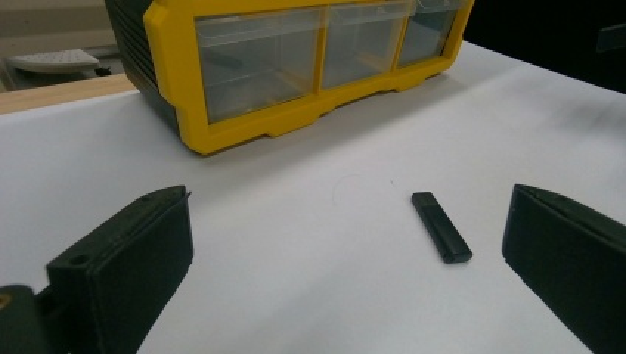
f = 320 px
I want the one farther from the camera, the spot at pixel (x=360, y=275) or the spot at pixel (x=76, y=68). Use a full sentence.

Between the spot at pixel (x=360, y=275) and the spot at pixel (x=76, y=68), the one lying at greater depth is the spot at pixel (x=76, y=68).

closer one? the spot at pixel (x=316, y=64) / the spot at pixel (x=8, y=208)
Use a full sentence.

When the spot at pixel (x=316, y=64) and the spot at pixel (x=8, y=208) are compared by distance to the camera, the closer is the spot at pixel (x=8, y=208).

Camera-to-spot at pixel (x=380, y=170) range? Use a full sentence.

The depth at the spot at pixel (x=380, y=170) is 10.9 inches.

How much farther than the spot at pixel (x=594, y=295) is the spot at pixel (x=256, y=288) from the camera? Use a full sentence.

The difference in camera distance, the spot at pixel (x=256, y=288) minus the spot at pixel (x=594, y=295), is 4.6 inches.

